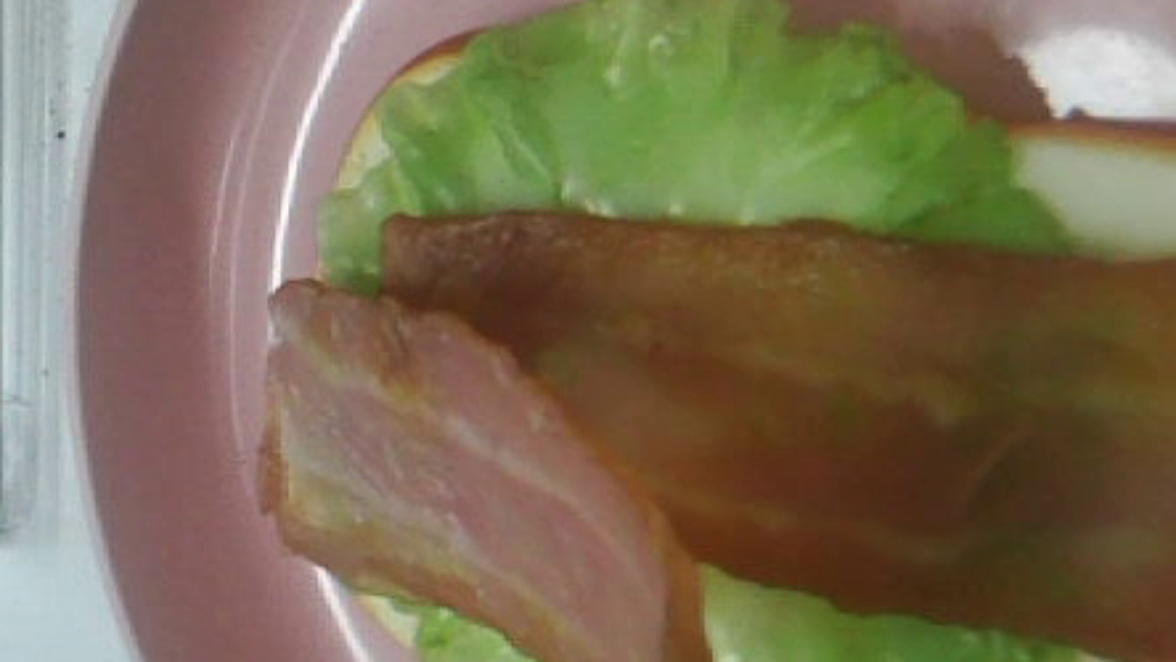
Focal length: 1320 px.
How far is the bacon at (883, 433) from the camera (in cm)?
15.4
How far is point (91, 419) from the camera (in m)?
0.216
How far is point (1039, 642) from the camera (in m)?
0.151
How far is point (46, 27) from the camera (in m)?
0.250
